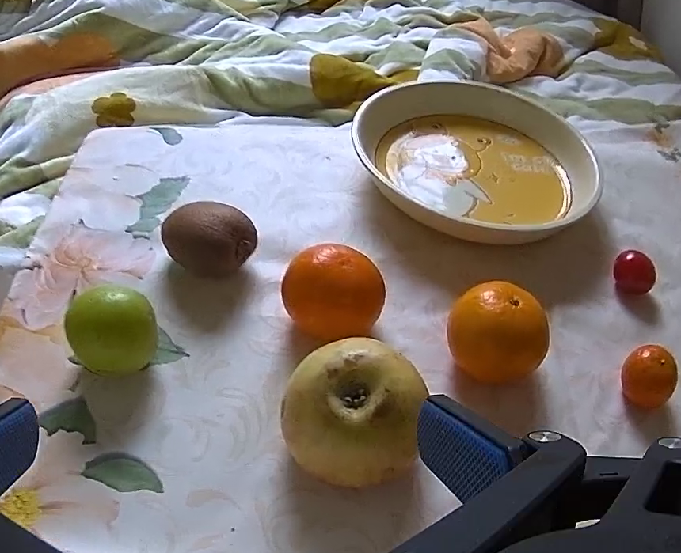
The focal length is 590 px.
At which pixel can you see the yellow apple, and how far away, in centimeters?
(352, 413), 25.0 centimeters

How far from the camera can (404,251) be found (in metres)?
0.396

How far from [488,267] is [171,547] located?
0.264 metres

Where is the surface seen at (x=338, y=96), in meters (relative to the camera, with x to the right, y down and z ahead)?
(0.003, -0.264, 0.847)

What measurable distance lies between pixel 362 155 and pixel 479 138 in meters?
0.135

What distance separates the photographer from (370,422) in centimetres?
24.8

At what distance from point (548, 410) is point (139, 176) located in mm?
339

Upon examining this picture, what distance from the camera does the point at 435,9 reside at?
112.6 cm

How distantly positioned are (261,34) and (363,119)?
59.1 cm

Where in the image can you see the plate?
[586,167]

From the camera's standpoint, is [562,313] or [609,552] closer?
[609,552]

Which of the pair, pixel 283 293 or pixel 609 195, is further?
pixel 609 195

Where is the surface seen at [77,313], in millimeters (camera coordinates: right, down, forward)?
(-136, 20, 285)

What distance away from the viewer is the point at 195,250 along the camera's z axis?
13.61 inches

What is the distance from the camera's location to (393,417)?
24.9cm

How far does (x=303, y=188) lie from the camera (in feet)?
1.433

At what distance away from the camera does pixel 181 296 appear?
1.170ft

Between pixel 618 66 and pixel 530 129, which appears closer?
pixel 530 129

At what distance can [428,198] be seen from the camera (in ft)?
1.402
